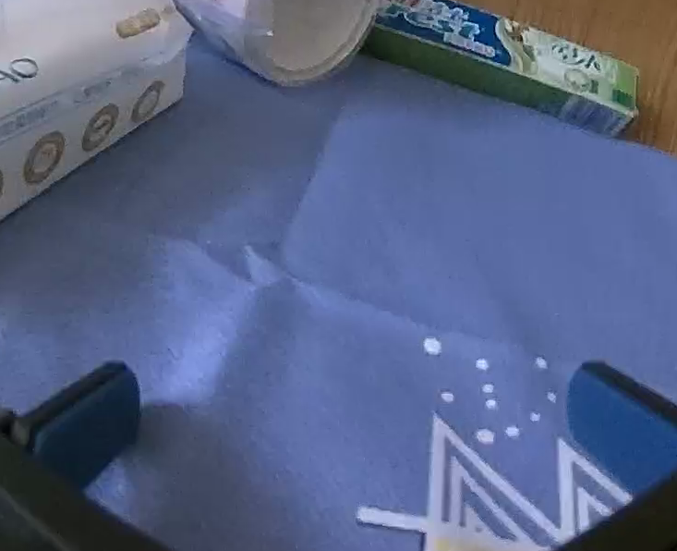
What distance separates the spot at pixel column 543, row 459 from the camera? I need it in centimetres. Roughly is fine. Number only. 17
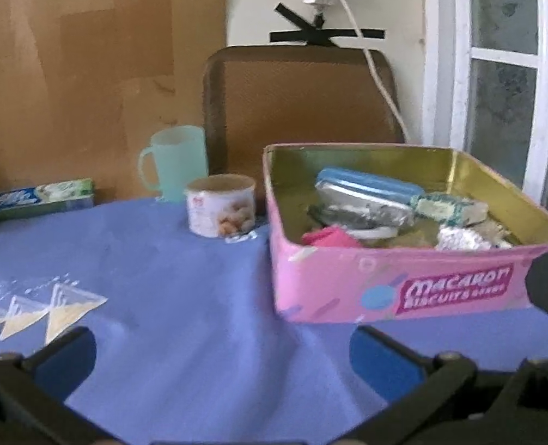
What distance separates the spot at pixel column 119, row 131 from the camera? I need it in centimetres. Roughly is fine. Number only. 62
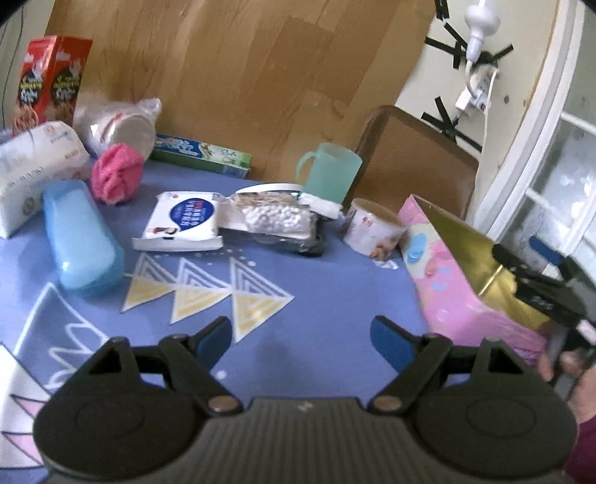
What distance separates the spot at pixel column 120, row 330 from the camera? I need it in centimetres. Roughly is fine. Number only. 14
